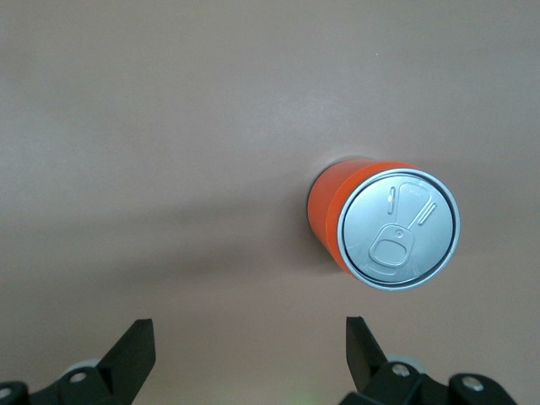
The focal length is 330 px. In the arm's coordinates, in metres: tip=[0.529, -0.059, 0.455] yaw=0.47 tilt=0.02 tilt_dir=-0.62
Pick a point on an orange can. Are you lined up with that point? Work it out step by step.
Orange can: pixel (384, 228)
Spot straight below the gripper: (261, 202)
Gap right in the image ≈ 0.163 m
Gap up in the image ≈ -0.010 m
Image right, in the arm's axes = (cos(yaw), sin(yaw)) = (cos(0.47), sin(0.47)) = (0.892, 0.453)
Image up, in the arm's axes = (-sin(yaw), cos(yaw)) = (-0.453, 0.892)
Move = gap right × image right + gap up × image up = 0.163 × (0.892, 0.453) + (-0.010) × (-0.453, 0.892) = (0.150, 0.065) m
Target = tip + move = (0.529, -0.059) + (0.150, 0.065) = (0.679, 0.006) m
Length of the move = √(0.150² + 0.065²) = 0.163 m
Lined up (within 0.02 m)? 0.163 ≥ 0.02, so no
